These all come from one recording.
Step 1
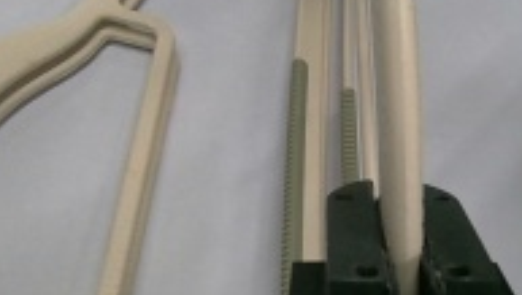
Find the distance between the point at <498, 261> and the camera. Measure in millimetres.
In this image, the depth of the point at <498, 261> is roughly 208 mm.
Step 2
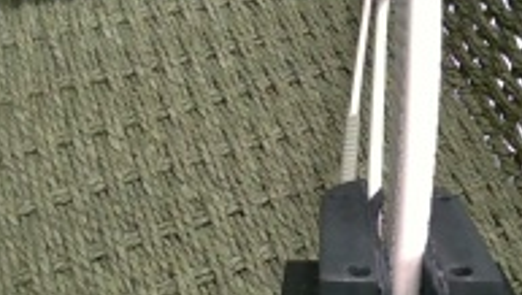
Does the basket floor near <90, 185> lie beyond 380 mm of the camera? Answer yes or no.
No.
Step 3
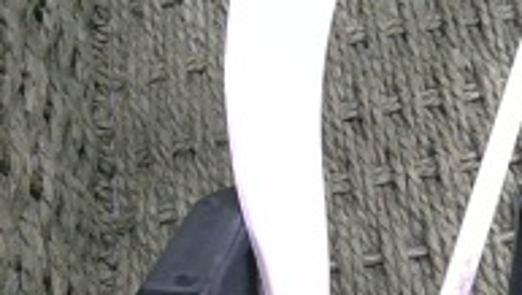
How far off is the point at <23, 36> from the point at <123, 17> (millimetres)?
The segment joining the point at <123, 17> and the point at <23, 36> has a length of 71 mm.
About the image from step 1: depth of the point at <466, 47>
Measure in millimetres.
The camera is separated from the point at <466, 47> by 278 mm.
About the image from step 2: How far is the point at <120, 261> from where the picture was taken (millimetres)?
The point at <120, 261> has a depth from the camera of 219 mm.
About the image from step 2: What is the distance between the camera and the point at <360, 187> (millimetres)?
The camera sees the point at <360, 187> at a depth of 116 mm.
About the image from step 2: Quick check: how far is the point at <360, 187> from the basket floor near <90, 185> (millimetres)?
The vector from the point at <360, 187> to the basket floor near <90, 185> has a length of 146 mm.
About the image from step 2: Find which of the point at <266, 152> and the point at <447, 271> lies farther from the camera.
Between the point at <266, 152> and the point at <447, 271>, the object deeper in the scene is the point at <266, 152>.
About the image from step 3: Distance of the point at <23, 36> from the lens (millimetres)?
The camera sees the point at <23, 36> at a depth of 138 mm.
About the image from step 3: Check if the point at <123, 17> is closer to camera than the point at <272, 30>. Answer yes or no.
No.
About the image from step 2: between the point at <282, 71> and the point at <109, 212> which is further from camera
Looking at the point at <282, 71> and the point at <109, 212>, the one further back is the point at <282, 71>.
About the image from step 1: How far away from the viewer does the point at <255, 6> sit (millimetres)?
Along the camera's viewing axis, the point at <255, 6> is 252 mm out.
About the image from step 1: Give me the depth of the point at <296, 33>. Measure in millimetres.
Seen from the camera, the point at <296, 33> lies at a depth of 250 mm.
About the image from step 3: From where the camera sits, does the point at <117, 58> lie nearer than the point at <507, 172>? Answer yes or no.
No.
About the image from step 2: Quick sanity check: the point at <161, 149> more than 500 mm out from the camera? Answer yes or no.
No.
